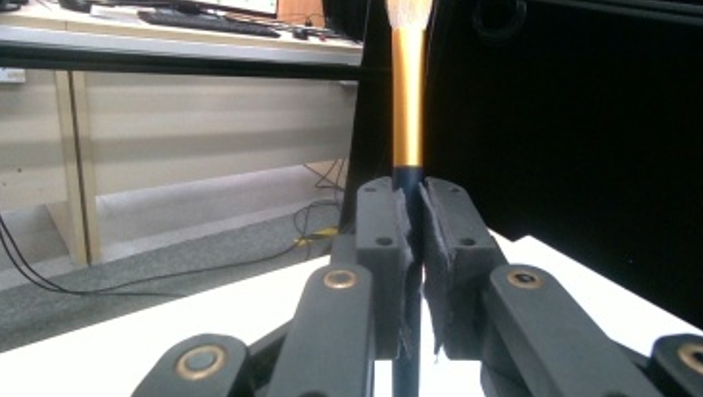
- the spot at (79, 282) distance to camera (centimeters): 129.5
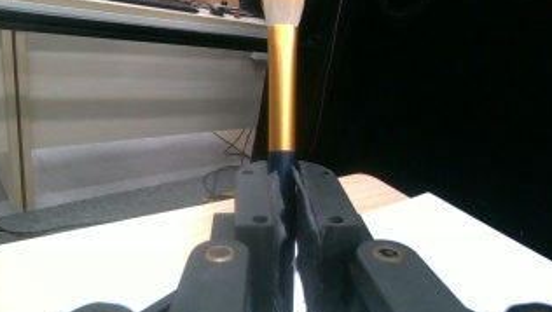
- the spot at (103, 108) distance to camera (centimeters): 131.5
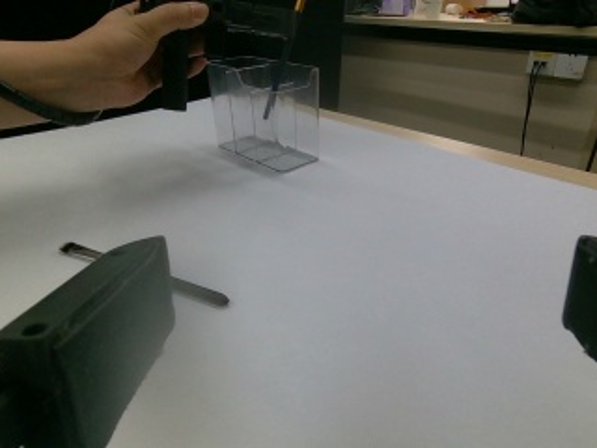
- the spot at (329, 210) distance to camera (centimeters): 36.4
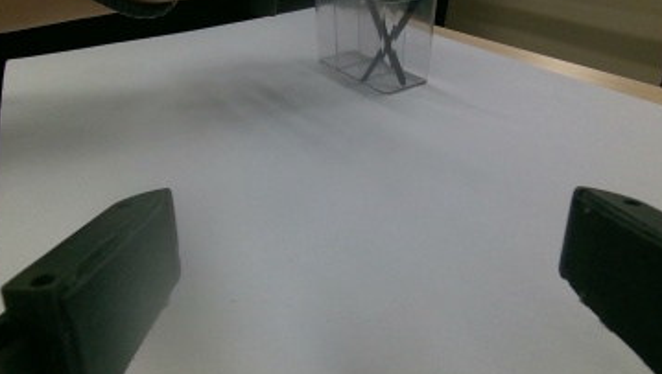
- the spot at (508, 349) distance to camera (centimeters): 17.6
